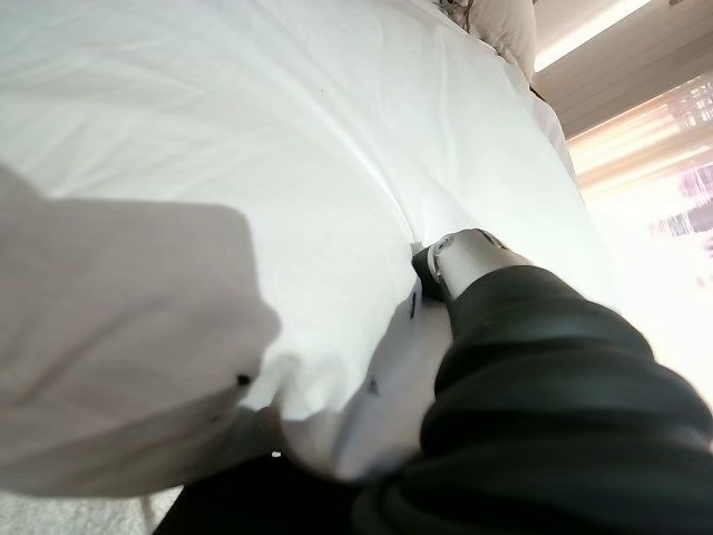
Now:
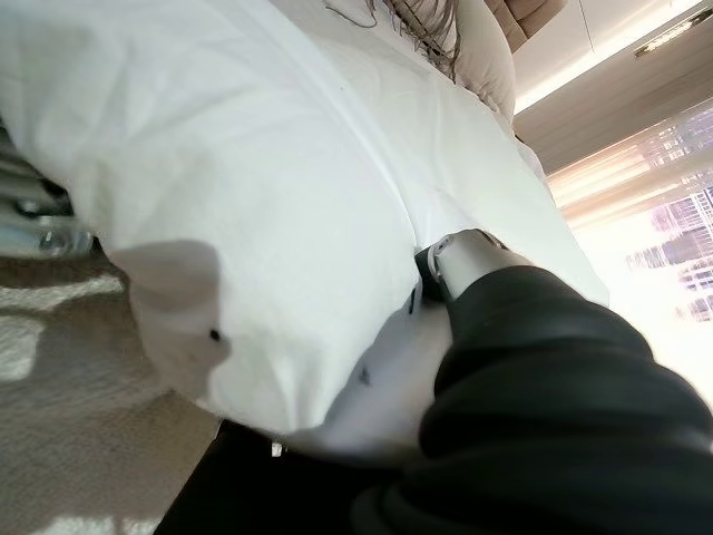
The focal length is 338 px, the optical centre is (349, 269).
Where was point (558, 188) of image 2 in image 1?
[581, 152]
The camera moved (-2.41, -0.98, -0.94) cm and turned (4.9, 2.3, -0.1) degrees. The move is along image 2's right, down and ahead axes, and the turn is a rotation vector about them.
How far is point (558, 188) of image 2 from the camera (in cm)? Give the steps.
Same point in image 1: (581, 152)
Lens distortion: small
With the camera's turn undone = (581, 152) rotated by (-4.9, -2.3, 0.1) degrees = (556, 186)
Parallax in x = 556 - 558 = -2 px, too small to triangulate
Estimated depth ≈ 255.7 cm
